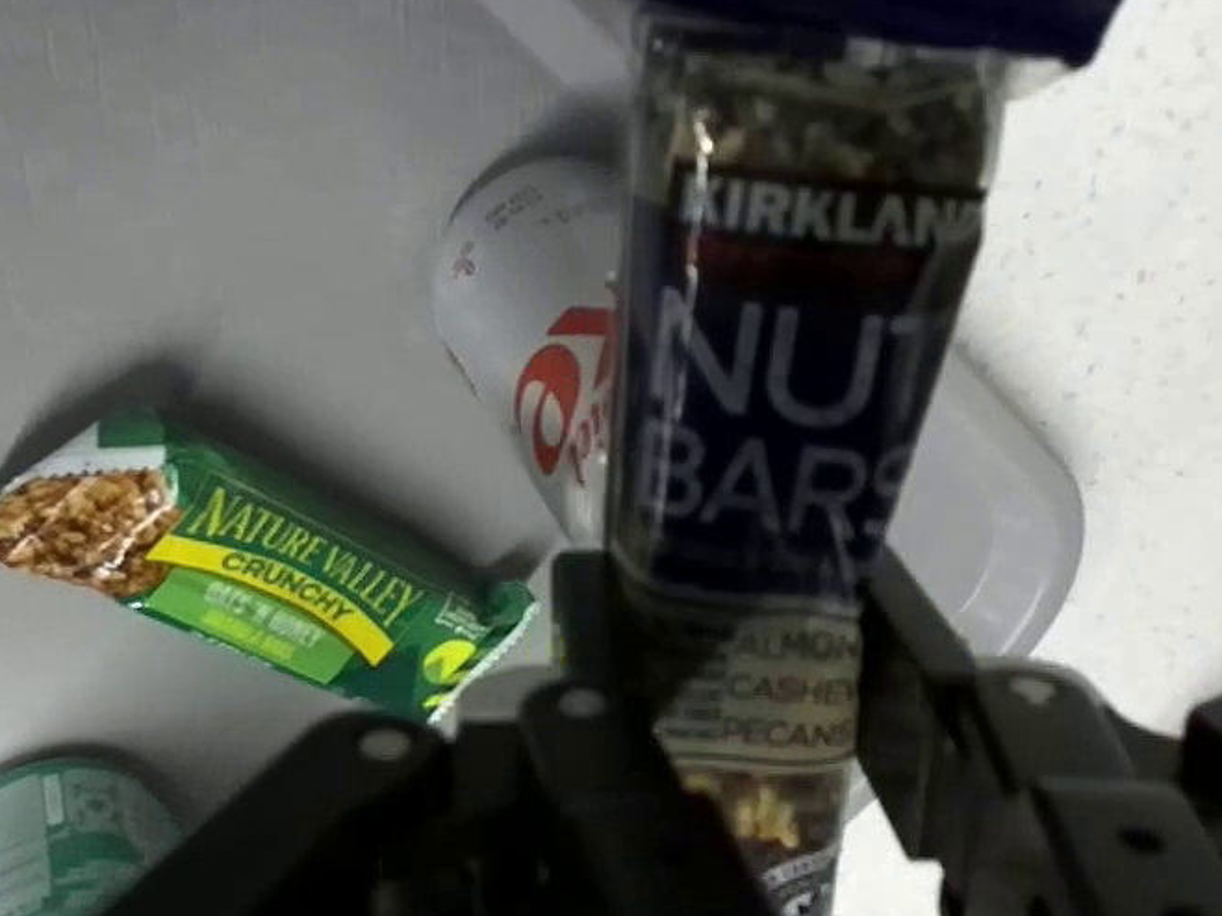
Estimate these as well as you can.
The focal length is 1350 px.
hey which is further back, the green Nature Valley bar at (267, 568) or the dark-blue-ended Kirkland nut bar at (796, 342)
green Nature Valley bar
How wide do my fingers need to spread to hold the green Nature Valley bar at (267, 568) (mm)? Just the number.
44
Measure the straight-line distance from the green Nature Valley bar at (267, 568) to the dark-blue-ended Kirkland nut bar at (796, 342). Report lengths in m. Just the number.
0.194
